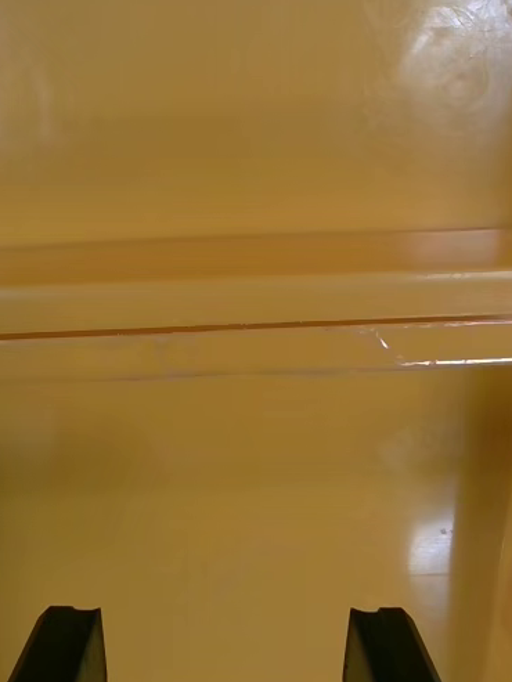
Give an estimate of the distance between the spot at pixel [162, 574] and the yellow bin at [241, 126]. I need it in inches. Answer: Approx. 8.7 inches.
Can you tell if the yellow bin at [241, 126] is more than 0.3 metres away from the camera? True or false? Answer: False.
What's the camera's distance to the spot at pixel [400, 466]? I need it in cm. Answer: Approx. 26.7 centimetres.
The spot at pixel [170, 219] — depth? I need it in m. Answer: Approx. 0.226 metres.
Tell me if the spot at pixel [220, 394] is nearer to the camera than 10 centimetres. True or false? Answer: False.
